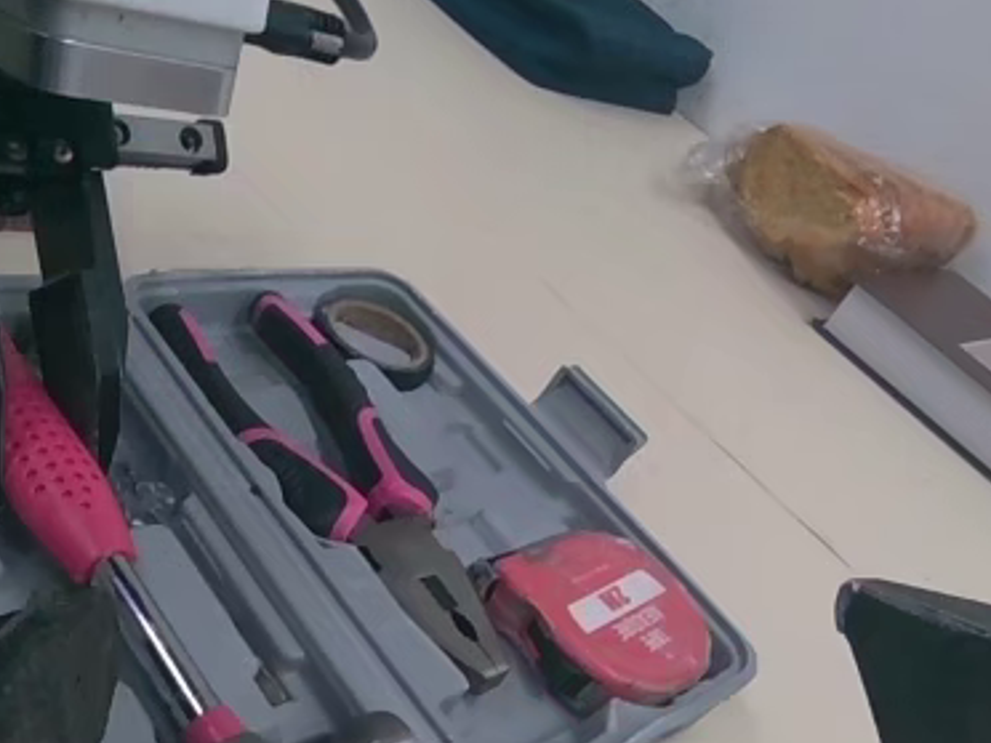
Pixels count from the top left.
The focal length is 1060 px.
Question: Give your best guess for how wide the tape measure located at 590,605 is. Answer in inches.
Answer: ~2.2 in.

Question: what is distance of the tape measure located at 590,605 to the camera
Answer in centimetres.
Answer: ~29.0 cm.

